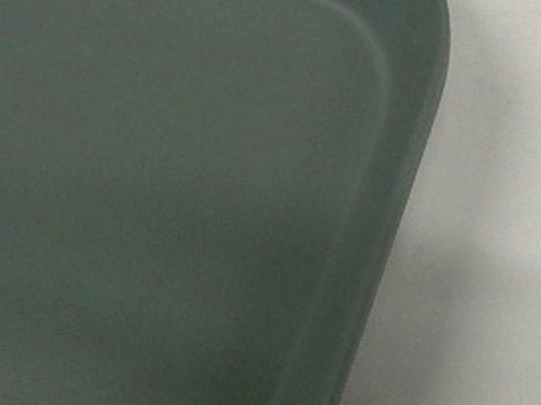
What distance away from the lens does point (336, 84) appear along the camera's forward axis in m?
0.126

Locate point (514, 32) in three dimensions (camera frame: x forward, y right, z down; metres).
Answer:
(0.134, 0.041, -0.028)

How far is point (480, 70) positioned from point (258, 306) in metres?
0.055

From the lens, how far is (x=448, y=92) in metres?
0.130

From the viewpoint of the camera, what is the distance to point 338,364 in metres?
0.099

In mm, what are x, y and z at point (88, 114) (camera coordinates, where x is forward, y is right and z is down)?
(127, -28, -14)

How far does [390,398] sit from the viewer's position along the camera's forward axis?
10.6cm

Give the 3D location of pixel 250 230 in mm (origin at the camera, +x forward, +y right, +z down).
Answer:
(115, -3, 4)

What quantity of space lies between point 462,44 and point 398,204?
0.036 meters

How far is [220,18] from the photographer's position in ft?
0.440

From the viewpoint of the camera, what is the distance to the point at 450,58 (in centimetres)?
13.3

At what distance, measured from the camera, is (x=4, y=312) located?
112 mm

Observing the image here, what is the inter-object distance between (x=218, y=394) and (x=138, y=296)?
0.060 ft

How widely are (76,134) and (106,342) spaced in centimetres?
3.5

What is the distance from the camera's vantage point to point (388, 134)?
12.0 cm

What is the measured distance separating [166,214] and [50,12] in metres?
0.045

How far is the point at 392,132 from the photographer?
12.1 cm
